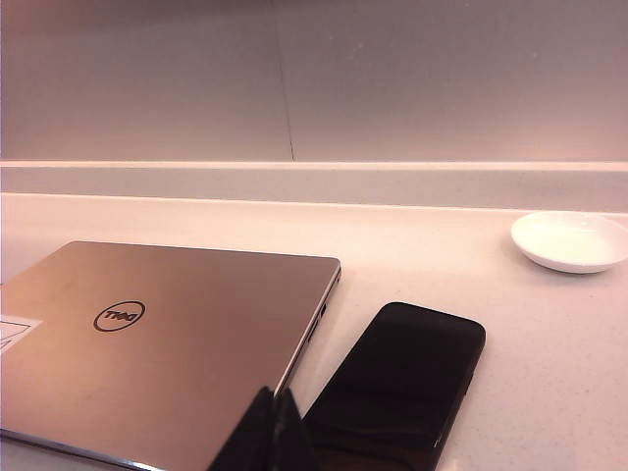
Input: Pick the nearer of pixel (x=159, y=283) and the laptop at (x=167, y=343).
A. pixel (x=159, y=283)
B. the laptop at (x=167, y=343)
Output: B. the laptop at (x=167, y=343)
Input: How far off is pixel (x=443, y=28) from whoever took this picture?
A. 46 cm
B. 80 cm
Output: A. 46 cm
Input: Looking at this photo, what's the depth of pixel (x=81, y=284)?
A. 28 cm
B. 43 cm
Output: B. 43 cm
Input: How much distance separates the camera from pixel (x=217, y=444)?
A. 25 cm
B. 42 cm
C. 15 cm
Output: A. 25 cm
Input: What's the camera depth reading for pixel (x=575, y=17)?
A. 42 cm
B. 335 cm
C. 168 cm
D. 84 cm
Output: A. 42 cm
Input: I need to know if pixel (x=239, y=443) is closer than 20 cm to the camera.
A. Yes
B. No
Output: A. Yes
Input: How much is the distance from the laptop at (x=167, y=343) to pixel (x=490, y=152)?
A. 19 cm
B. 39 cm
C. 82 cm
Output: B. 39 cm
Input: At what distance from the camera does pixel (x=490, y=152) appear?
A. 51 cm
B. 152 cm
C. 88 cm
D. 264 cm
Output: A. 51 cm
